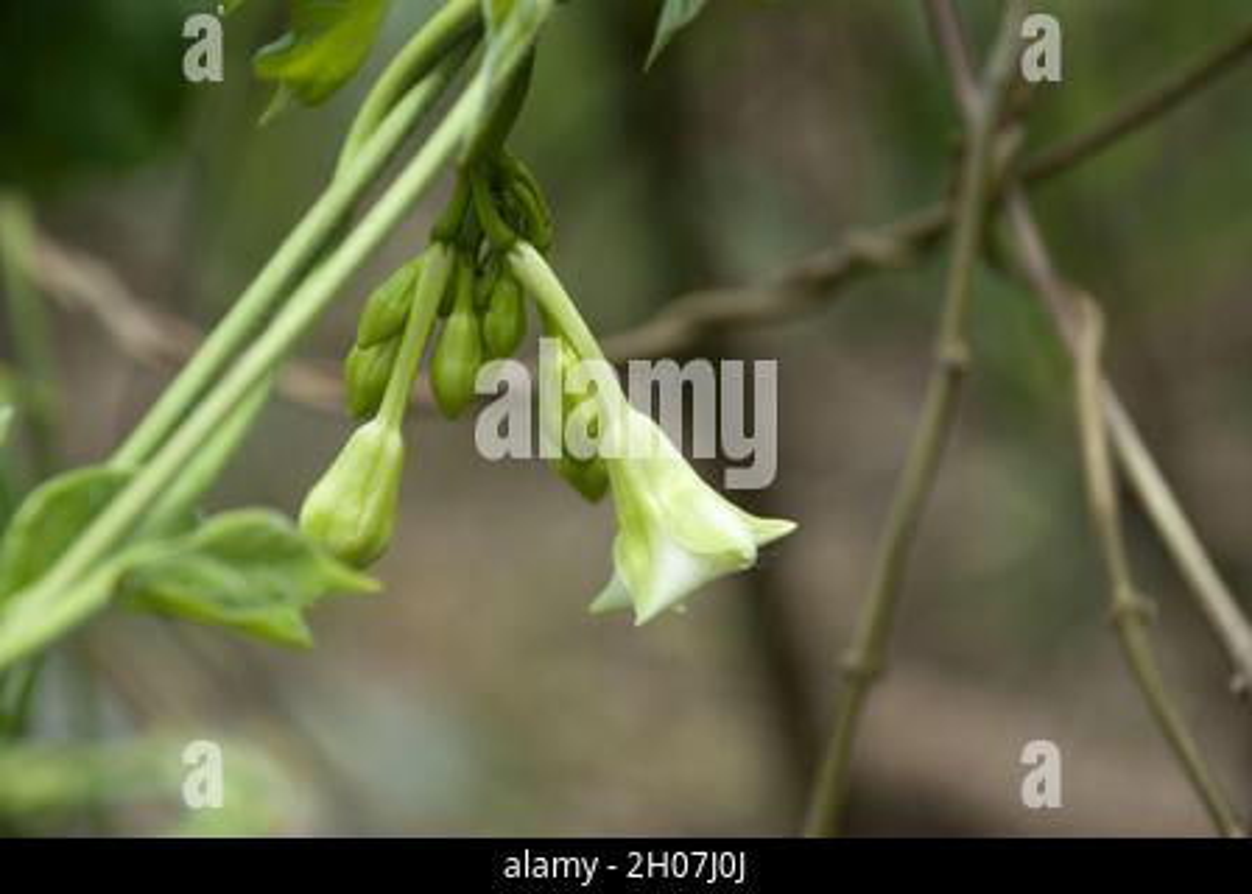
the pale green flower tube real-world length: 39mm
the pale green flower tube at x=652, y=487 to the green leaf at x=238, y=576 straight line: 50mm
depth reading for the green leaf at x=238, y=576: 305mm
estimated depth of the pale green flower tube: 336mm
